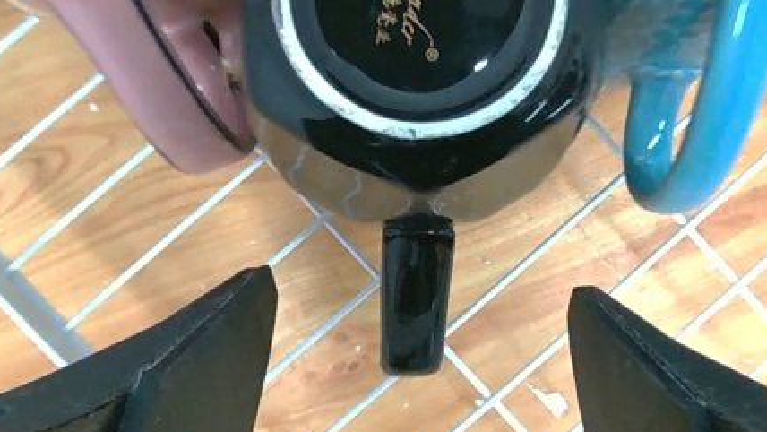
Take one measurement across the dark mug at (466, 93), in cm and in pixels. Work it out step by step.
Physical span ≈ 5.7 cm
Edges: (252, 98), (596, 91)
Apparent span = √((596 - 252)² + (98 - 91)²) = 344 px
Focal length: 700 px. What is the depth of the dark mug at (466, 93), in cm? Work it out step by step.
Depth = focal length × physical span / apparent span = 700 × 5.7 / 344 = 11.6 cm
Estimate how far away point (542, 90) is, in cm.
11.1
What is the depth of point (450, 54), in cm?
11.1
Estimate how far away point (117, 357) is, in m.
0.096
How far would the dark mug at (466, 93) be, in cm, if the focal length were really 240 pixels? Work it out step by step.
Depth = focal length × physical span / apparent span = 240 × 5.7 / 344 = 4.0 cm
